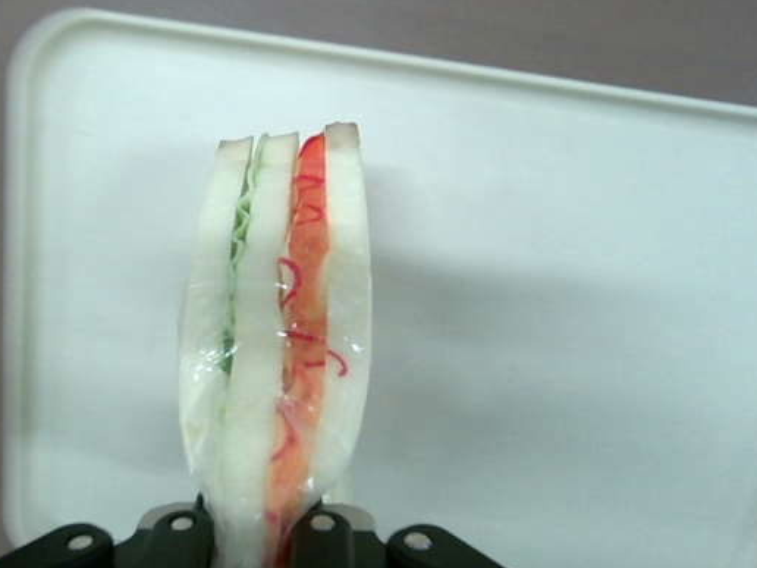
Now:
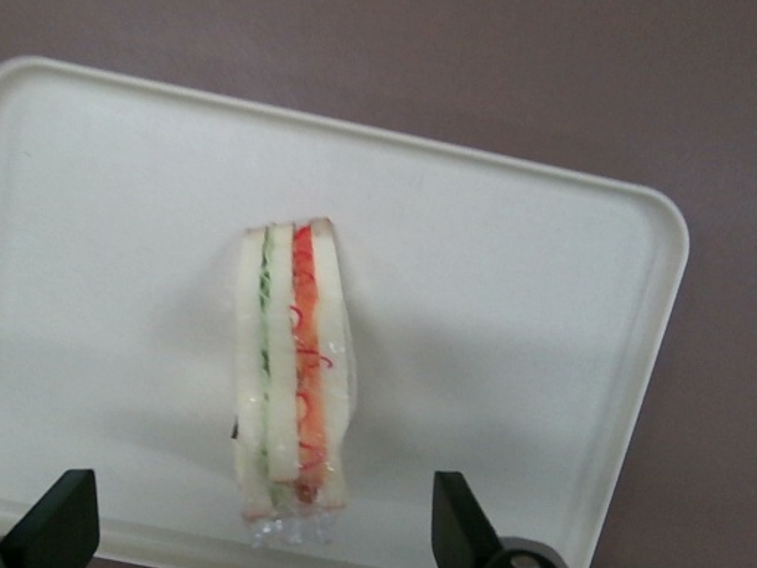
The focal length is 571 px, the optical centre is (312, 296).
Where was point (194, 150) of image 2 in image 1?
[285, 114]
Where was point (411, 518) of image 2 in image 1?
[553, 534]
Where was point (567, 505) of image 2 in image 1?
[741, 513]
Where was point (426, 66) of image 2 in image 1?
out of view
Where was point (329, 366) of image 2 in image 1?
moved
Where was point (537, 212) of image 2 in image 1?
[714, 163]
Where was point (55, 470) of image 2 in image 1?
[139, 499]
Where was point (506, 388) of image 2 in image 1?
[670, 380]
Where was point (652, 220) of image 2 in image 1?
out of view
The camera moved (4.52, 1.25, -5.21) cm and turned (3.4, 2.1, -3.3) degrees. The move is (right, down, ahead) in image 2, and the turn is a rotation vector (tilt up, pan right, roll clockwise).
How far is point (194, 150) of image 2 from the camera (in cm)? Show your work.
Same point in image 1: (285, 114)
Lens distortion: small
With the camera's turn undone = (285, 114) rotated by (-3.4, -2.1, 3.3) degrees = (274, 149)
Disparity in x = 274 − 194 = 80 px
Pixels from centre = 274 − 312 = -38 px
Depth = (focal length × move right − pixels from centre × move ahead) / disparity = (571 × 4.52 − (-38) × (-5.21)) / 80 = (2580.92 − 197.98) / 80 = 2382.94 / 80 = 29.8 cm
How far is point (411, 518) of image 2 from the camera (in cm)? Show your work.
Same point in image 1: (553, 534)
Lens distortion: small
With the camera's turn undone = (553, 534) rotated by (-3.4, -2.1, 3.3) degrees = (520, 584)
Disparity in x = 520 − 411 = 109 px
Pixels from centre = 520 − 312 = 208 px
Depth = (focal length × move right − pixels from centre × move ahead) / disparity = (571 × 4.52 − 208 × (-5.21)) / 109 = (2580.92 − (-1083.68)) / 109 = 3664.6 / 109 = 33.6 cm
